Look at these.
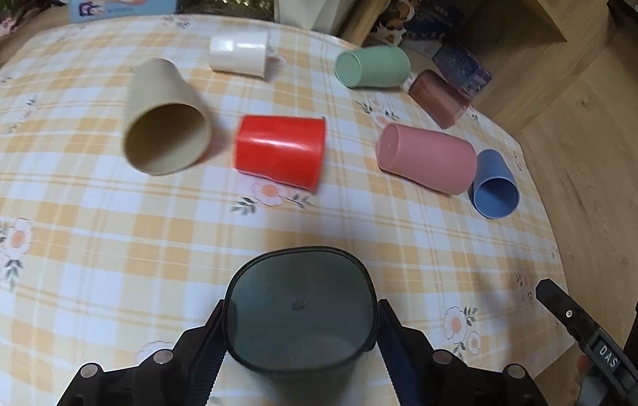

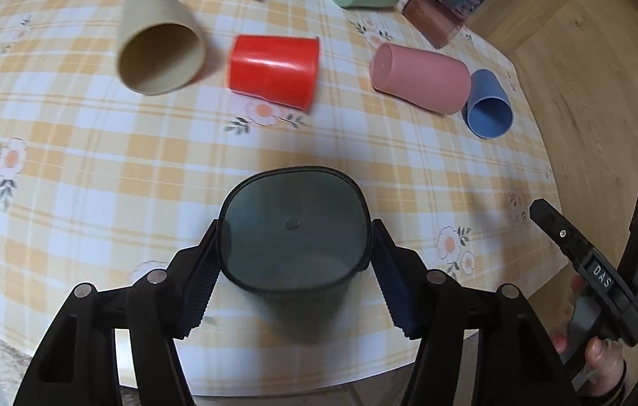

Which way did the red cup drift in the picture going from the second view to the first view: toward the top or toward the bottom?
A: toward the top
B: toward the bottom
B: toward the bottom
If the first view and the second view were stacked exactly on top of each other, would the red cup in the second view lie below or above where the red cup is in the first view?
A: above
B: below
A: above
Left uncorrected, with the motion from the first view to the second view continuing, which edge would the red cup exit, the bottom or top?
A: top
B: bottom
A: top
